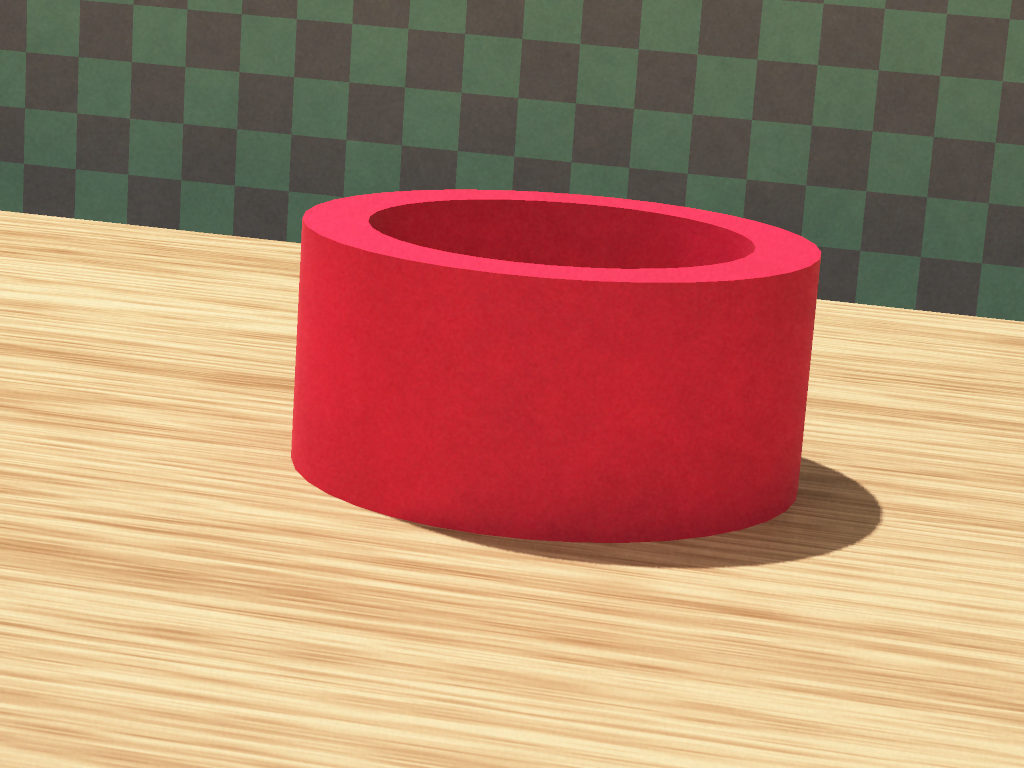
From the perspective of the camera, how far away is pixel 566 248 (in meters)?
0.508

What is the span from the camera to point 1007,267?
777mm

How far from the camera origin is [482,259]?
0.433m

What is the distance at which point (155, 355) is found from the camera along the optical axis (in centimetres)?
55.3

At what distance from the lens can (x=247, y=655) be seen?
0.362 metres

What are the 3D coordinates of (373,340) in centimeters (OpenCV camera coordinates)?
(-2.5, -0.8, 43.5)

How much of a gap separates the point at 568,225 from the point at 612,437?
91 mm

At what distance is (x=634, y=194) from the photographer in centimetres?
80.0

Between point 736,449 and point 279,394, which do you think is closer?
point 736,449

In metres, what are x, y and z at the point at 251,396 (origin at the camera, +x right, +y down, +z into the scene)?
(-0.057, 0.003, 0.521)

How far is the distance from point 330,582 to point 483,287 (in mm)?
61

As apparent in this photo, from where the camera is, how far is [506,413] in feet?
1.396

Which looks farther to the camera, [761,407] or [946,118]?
[946,118]

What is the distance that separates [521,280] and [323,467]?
0.059 meters

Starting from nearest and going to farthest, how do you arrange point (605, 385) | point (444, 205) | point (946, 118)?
point (605, 385) < point (444, 205) < point (946, 118)

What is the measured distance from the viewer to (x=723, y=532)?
1.451 feet

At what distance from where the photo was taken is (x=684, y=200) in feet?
2.614

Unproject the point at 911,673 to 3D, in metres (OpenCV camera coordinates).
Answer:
(0.063, 0.045, 0.374)

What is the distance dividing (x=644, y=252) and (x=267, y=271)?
186 millimetres

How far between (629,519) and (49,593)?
0.107 m

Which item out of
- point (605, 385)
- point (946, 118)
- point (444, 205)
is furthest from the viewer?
point (946, 118)

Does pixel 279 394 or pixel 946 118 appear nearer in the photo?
pixel 279 394
